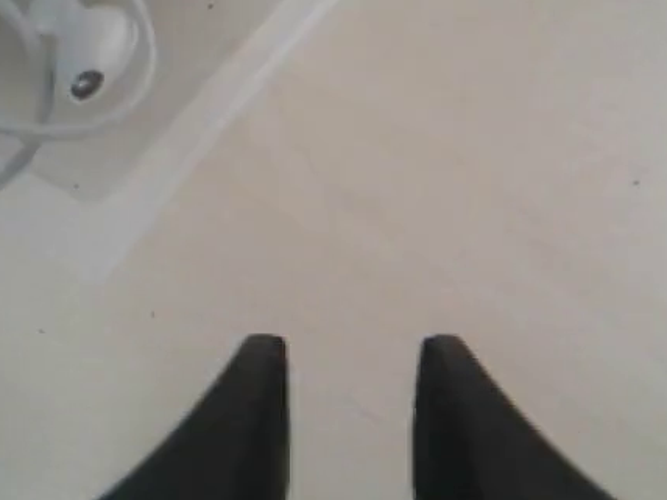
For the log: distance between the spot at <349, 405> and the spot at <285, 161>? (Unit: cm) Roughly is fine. 7 centimetres
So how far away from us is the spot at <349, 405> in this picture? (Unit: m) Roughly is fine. Approximately 0.20 metres.
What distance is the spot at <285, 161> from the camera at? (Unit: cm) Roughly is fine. Somewhere near 15 centimetres.
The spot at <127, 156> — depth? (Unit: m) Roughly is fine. It's 0.15 metres away.
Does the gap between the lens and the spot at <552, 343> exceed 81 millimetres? yes
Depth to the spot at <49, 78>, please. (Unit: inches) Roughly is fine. Its depth is about 5 inches.
